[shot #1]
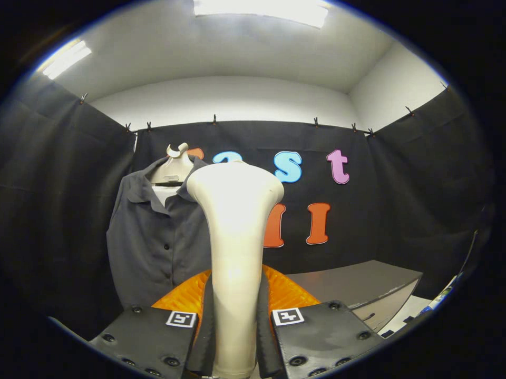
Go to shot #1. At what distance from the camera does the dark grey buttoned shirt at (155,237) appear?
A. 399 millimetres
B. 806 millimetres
A.
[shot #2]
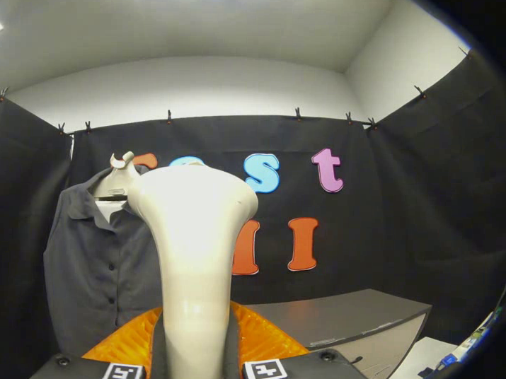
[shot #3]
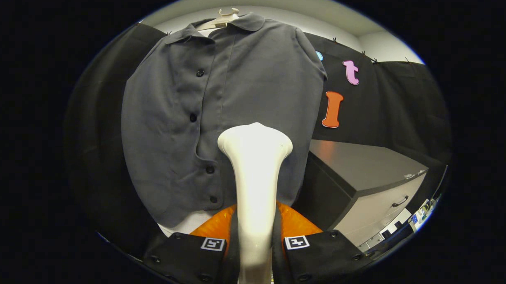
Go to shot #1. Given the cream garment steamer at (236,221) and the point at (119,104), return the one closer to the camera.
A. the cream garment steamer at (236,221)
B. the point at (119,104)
A.
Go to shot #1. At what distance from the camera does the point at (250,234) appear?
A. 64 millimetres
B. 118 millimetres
B.
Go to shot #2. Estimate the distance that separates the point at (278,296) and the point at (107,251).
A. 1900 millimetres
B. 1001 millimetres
B.
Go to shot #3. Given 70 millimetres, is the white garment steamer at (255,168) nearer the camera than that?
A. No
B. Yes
A.
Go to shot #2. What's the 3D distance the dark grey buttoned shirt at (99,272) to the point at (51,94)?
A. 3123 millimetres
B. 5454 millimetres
A.
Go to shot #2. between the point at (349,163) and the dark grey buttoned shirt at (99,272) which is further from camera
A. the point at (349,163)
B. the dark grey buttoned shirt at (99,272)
A.
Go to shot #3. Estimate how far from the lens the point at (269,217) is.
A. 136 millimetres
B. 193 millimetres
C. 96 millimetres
C.
